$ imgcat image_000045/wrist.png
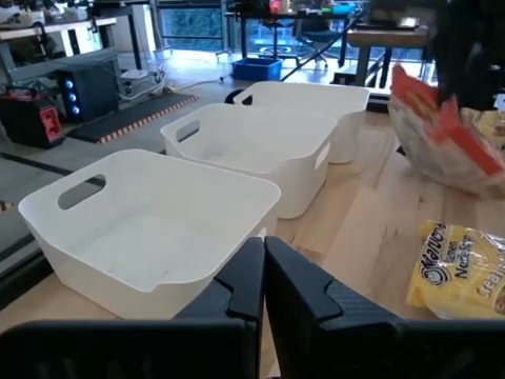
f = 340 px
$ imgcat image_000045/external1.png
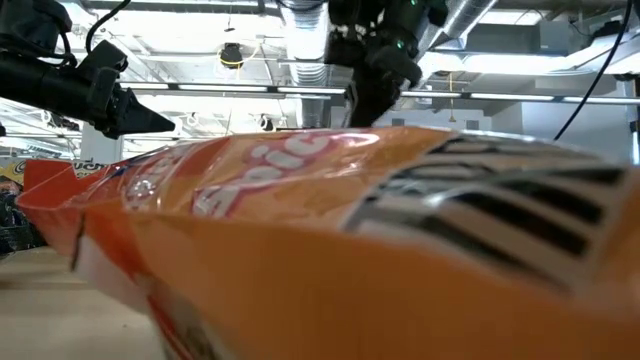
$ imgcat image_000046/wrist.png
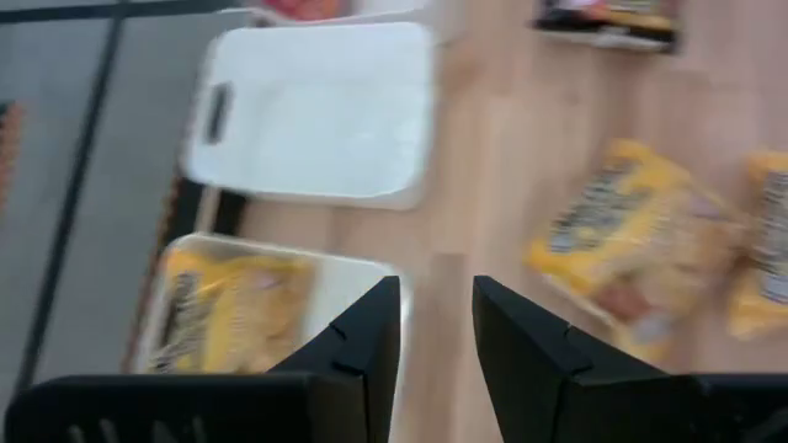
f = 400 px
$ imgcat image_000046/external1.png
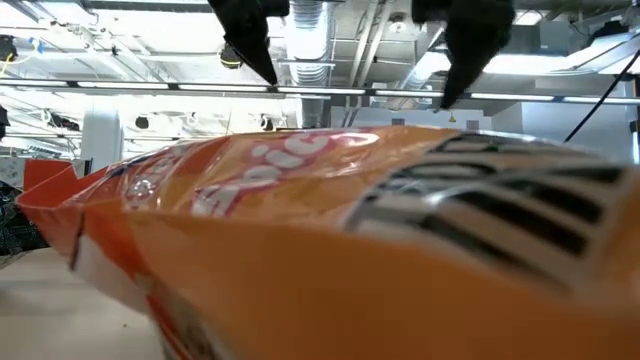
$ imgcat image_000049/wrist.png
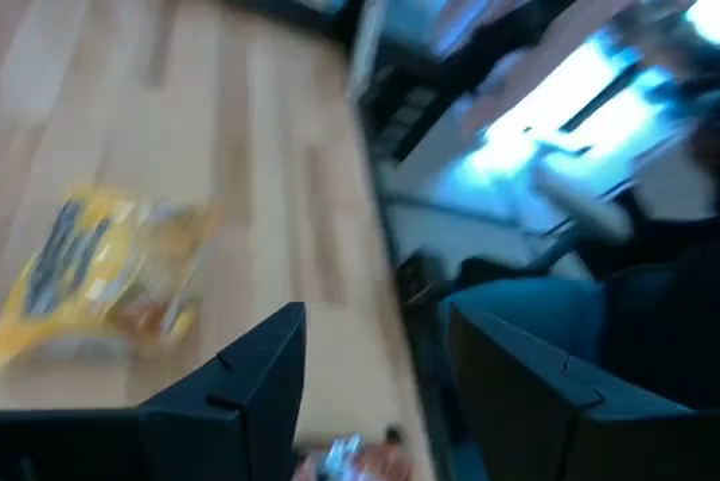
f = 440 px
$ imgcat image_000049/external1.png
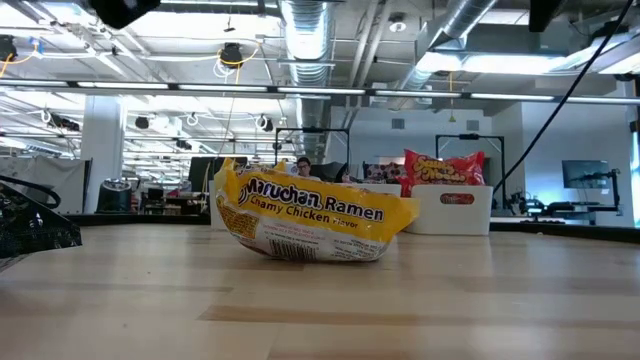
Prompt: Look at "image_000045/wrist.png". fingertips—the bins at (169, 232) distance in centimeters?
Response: approx 26.6 cm

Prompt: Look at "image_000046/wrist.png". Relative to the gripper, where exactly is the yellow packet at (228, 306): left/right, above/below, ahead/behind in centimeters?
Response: I'd say 13.9 cm left, 10.5 cm down and 16.5 cm forward.

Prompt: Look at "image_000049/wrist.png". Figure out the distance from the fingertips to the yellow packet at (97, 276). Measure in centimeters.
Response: About 22.7 cm from the yellow packet at (97, 276).

